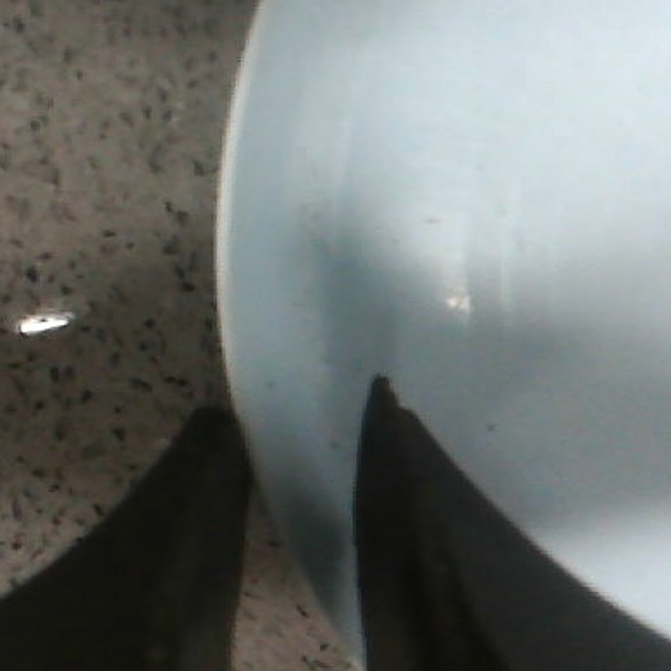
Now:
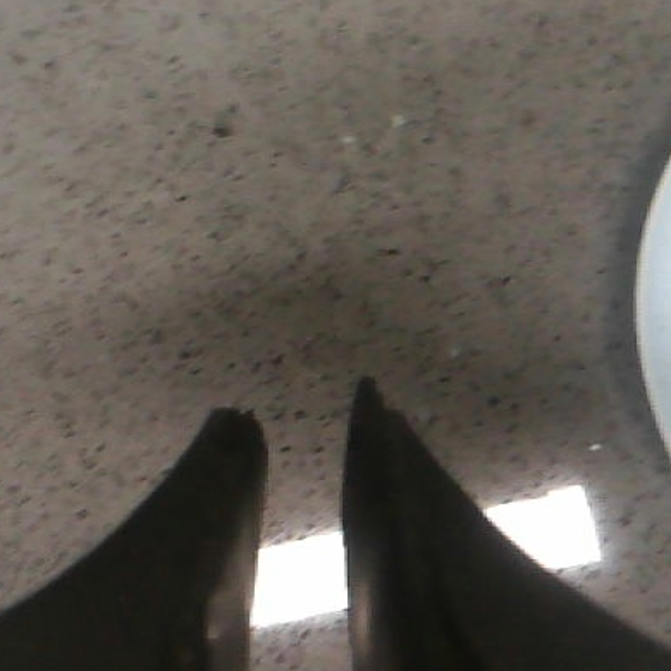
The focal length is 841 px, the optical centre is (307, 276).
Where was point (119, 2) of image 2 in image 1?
out of view
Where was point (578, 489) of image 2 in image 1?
out of view
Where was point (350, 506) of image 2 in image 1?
on the gripper
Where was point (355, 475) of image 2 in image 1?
on the gripper
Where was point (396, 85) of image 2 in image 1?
out of view
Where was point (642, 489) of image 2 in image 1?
out of view
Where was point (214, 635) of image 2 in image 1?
on the gripper
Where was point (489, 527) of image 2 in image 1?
on the gripper
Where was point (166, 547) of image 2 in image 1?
on the gripper
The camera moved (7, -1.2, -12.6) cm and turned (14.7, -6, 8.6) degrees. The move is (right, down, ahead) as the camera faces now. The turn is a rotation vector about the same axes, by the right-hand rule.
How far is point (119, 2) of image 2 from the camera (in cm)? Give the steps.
In image 1: out of view, so can't triangulate
Estimated depth ≈ 26.0 cm
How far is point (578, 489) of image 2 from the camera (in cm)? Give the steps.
In image 1: out of view, so can't triangulate
Estimated depth ≈ 23.3 cm
